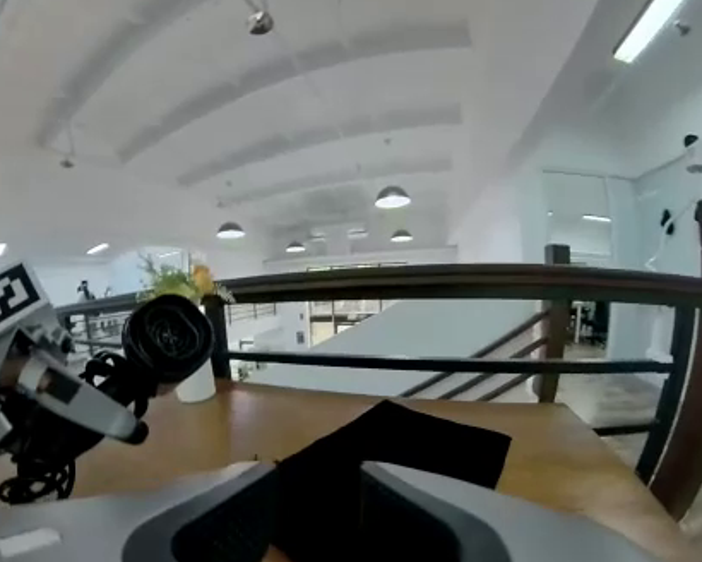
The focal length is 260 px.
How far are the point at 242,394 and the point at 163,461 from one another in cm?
27.7

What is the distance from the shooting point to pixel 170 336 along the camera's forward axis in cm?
17.1

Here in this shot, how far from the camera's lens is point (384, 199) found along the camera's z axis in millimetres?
3792

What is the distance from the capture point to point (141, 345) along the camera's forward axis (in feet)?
0.516

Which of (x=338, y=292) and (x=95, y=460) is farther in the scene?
(x=338, y=292)

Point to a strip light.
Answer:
[658,9]

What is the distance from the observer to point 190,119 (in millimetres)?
2877

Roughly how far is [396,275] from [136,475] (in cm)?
62.2

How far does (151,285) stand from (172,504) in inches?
23.28

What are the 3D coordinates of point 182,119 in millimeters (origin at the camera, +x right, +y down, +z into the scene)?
(-2087, -2229, 2822)

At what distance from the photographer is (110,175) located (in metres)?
2.819

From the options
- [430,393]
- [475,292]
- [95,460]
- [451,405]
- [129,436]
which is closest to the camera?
[129,436]

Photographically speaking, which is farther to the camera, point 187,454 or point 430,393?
point 430,393

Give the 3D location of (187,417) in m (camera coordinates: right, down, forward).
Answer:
(-0.336, 0.270, 0.418)

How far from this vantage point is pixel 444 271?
1.898 feet

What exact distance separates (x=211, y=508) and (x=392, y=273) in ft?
1.889

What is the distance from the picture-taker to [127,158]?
9.880 ft

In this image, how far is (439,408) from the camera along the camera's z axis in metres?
0.462
